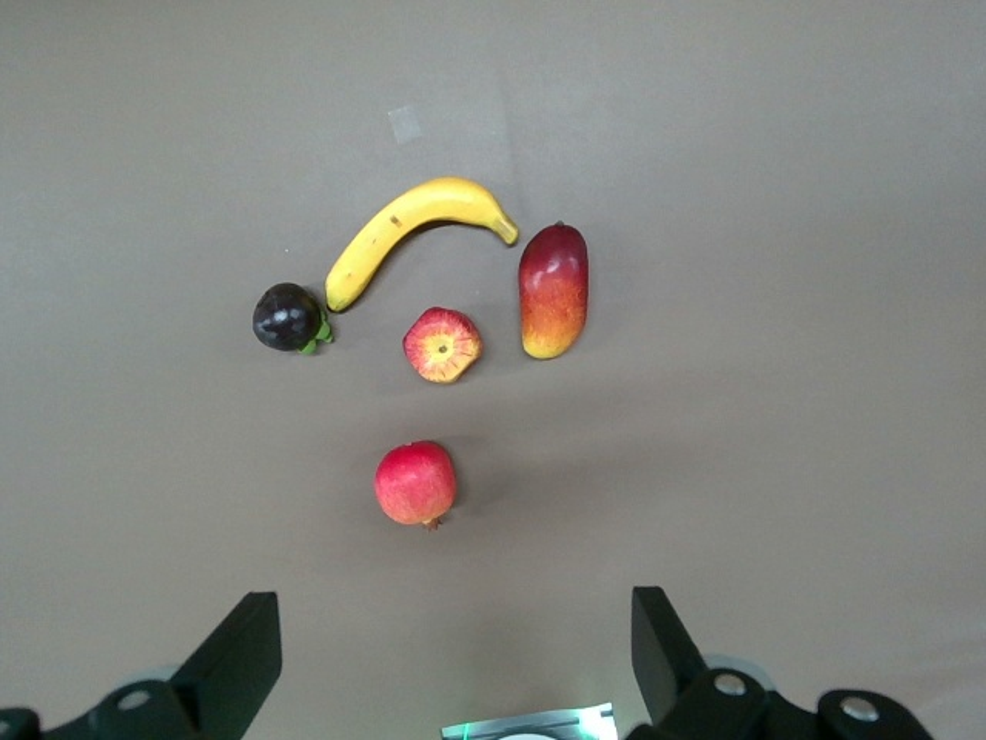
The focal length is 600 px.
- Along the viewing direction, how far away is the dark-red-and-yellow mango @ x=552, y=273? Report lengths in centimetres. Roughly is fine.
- Roughly 52 cm.
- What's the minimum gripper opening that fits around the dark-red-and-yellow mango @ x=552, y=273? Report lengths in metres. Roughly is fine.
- Roughly 0.06 m.
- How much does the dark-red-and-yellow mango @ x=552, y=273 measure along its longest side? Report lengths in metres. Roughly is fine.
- Roughly 0.12 m.
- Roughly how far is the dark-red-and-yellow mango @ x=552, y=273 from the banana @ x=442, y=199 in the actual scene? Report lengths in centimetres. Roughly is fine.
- Roughly 12 cm.
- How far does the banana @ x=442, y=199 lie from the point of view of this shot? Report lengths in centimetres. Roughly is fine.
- Roughly 53 cm.
